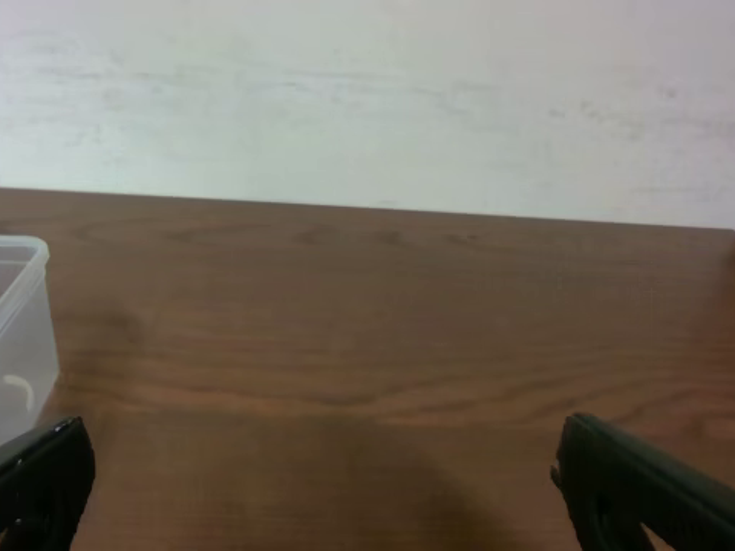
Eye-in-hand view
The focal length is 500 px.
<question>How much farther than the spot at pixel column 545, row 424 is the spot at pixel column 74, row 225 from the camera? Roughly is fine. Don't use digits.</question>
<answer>Six inches</answer>
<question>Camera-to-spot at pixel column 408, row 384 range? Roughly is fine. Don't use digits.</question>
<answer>Fourteen inches</answer>
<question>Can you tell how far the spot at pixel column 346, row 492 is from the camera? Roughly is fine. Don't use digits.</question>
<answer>Eleven inches</answer>
